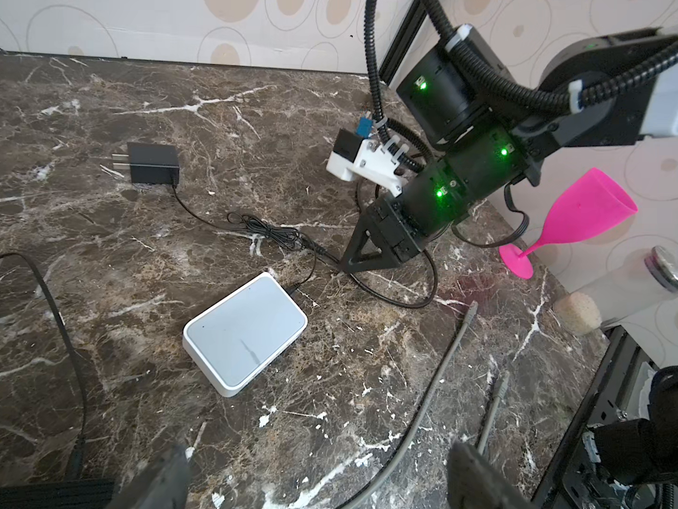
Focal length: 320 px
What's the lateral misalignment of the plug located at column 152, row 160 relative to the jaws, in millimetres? About 174 mm left, I think.
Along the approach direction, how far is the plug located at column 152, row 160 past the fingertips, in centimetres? About 30.3 cm.
